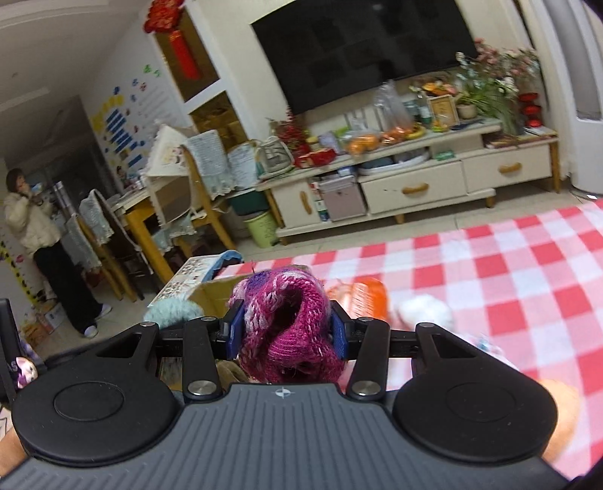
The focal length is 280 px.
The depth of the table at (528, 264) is 29.2 cm.
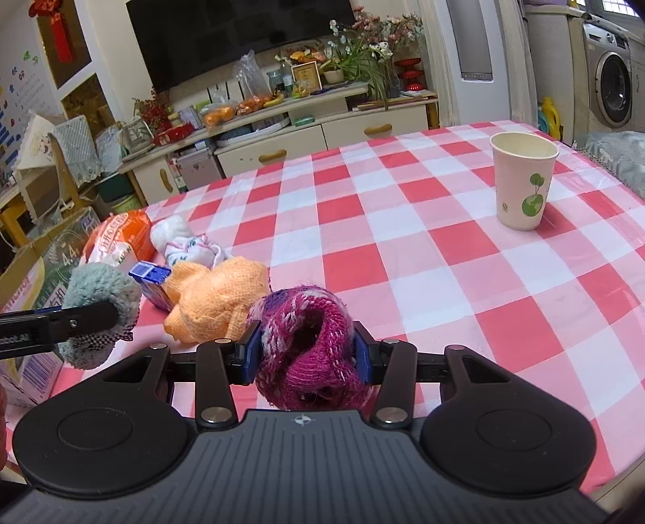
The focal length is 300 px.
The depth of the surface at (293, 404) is 10.9 cm.
